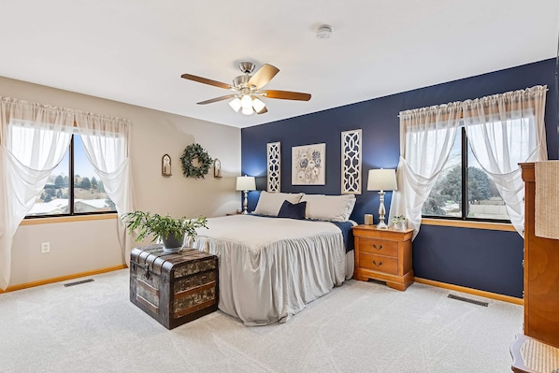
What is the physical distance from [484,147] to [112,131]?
4.78m

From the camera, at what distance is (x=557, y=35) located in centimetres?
241

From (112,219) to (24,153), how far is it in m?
1.32

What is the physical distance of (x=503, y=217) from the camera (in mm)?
3227

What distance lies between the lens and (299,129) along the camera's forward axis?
16.9 ft

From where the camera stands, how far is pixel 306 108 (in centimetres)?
471

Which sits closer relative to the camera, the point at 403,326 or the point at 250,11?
the point at 250,11

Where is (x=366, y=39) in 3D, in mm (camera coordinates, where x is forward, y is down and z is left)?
(2489, -1257, -748)

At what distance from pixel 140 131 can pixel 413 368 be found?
4498mm

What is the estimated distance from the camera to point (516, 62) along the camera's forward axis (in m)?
2.97

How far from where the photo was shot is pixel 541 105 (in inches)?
114

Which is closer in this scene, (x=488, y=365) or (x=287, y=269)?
(x=488, y=365)

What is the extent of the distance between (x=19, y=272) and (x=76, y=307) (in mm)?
1180

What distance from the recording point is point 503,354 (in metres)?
2.17

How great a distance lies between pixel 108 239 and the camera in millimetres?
4208

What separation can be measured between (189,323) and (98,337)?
71 cm

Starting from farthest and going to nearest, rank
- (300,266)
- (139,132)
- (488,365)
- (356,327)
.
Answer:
(139,132), (300,266), (356,327), (488,365)

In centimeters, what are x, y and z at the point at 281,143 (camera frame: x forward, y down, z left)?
(541, -80, -4)

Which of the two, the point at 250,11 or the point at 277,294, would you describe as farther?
the point at 277,294

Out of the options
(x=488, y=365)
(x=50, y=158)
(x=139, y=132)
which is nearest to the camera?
(x=488, y=365)

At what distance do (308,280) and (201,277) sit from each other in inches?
43.4

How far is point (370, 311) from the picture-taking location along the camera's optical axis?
2.89 meters

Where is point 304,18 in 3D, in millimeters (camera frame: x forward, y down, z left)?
(2155, -1251, -184)
